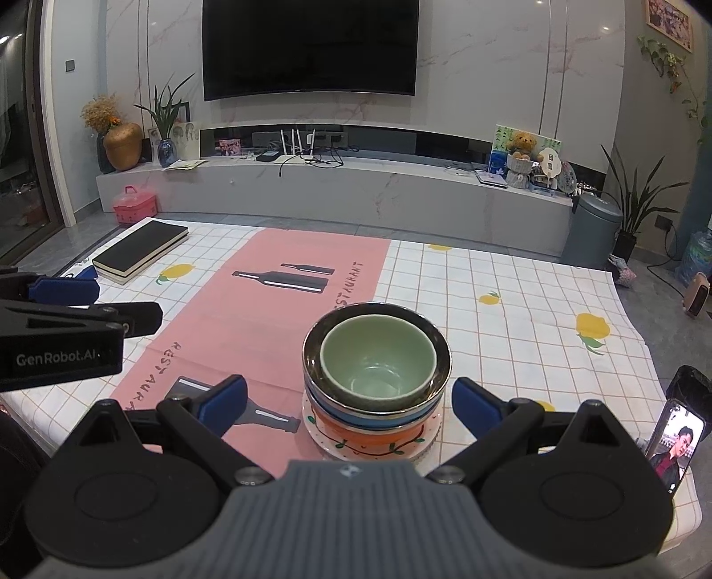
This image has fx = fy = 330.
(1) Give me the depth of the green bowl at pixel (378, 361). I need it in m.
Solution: 0.310 metres
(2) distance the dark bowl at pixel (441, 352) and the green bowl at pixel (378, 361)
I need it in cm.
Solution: 6.2 centimetres
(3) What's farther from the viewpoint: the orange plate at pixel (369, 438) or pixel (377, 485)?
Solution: The orange plate at pixel (369, 438)
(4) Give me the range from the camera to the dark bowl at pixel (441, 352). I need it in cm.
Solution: 27.8 centimetres
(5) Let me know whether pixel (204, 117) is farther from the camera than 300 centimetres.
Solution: Nope
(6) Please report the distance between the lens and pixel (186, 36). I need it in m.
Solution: 1.379 metres
